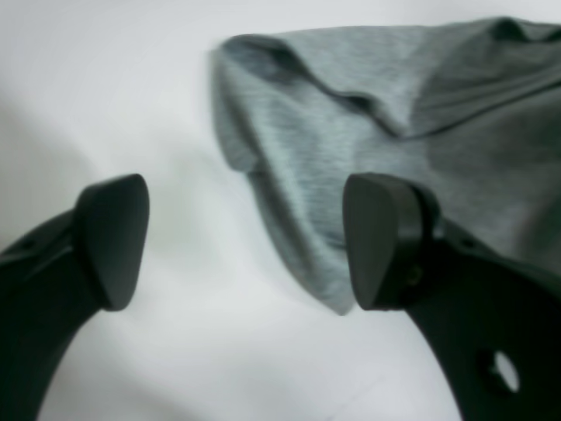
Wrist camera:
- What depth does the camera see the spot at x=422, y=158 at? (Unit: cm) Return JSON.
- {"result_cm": 23.5}
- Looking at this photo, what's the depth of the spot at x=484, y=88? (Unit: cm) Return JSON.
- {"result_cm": 24.6}
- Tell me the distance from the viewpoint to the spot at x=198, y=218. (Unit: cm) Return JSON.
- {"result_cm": 22.0}
